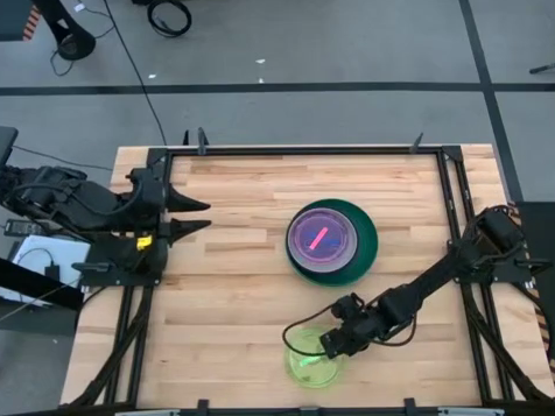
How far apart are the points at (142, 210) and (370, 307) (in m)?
0.491
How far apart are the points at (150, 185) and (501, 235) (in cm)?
60.1
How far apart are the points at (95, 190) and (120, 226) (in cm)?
9.6
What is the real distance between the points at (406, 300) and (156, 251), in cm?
47.6
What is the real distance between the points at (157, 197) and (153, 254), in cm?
8.6
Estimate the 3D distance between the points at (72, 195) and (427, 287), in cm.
61.0
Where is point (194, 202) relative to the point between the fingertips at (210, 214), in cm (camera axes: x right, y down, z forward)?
-2.6, -2.3, -0.9
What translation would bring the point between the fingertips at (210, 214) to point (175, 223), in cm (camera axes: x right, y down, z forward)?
-4.2, 1.2, -5.8
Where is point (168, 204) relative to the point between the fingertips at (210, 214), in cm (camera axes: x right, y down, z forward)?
-7.1, -1.8, -0.9
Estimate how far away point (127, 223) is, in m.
0.579
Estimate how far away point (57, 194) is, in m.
0.482
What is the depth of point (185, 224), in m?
0.615
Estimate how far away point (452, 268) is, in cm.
67.7
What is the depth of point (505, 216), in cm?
67.8
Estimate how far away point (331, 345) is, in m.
0.830
